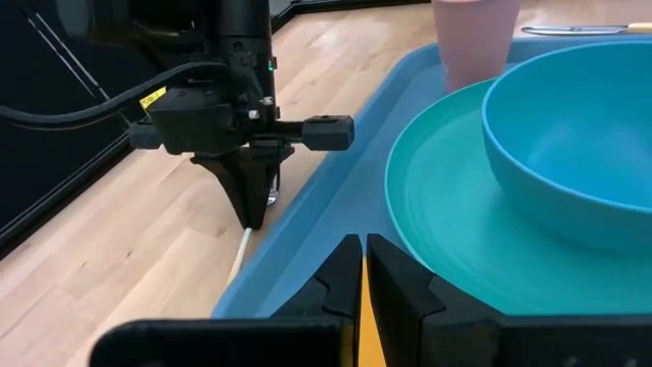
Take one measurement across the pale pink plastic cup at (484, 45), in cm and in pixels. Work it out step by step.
Real span ≈ 6.4 cm
Endpoints: (439, 45), (509, 45)
Apparent span = 509 − 439 = 70 px
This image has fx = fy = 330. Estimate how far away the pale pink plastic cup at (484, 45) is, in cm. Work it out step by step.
Distance = focal length × real span ÷ apparent span = 330 × 6.4 ÷ 70 = 30.2 cm
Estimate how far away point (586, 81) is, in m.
0.239
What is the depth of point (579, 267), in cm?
20.9
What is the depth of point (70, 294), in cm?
31.0
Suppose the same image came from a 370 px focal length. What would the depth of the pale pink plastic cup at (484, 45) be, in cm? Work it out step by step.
Distance = focal length × real span ÷ apparent span = 370 × 6.4 ÷ 70 = 33.8 cm
